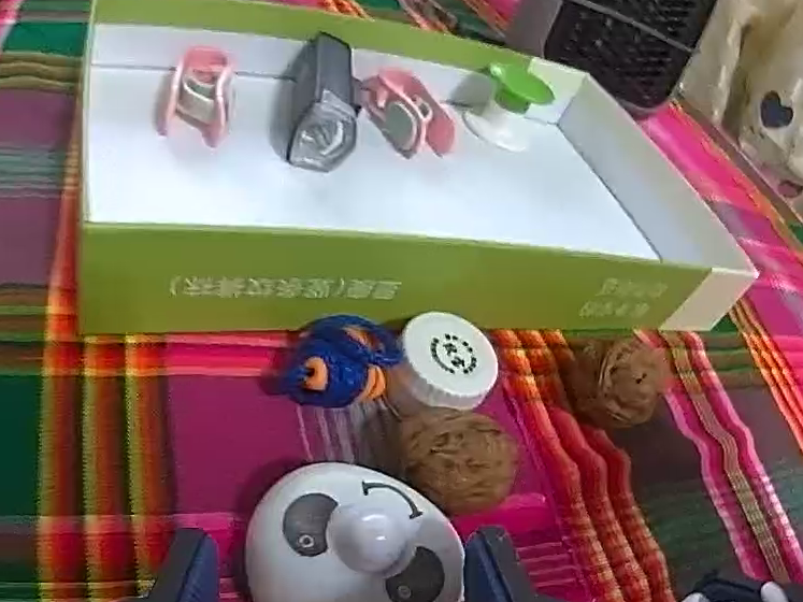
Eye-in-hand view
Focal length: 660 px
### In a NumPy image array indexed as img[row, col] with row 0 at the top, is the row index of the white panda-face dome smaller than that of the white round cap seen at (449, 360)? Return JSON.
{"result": "no"}

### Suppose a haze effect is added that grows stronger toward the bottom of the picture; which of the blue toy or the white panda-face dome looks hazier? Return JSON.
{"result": "the white panda-face dome"}

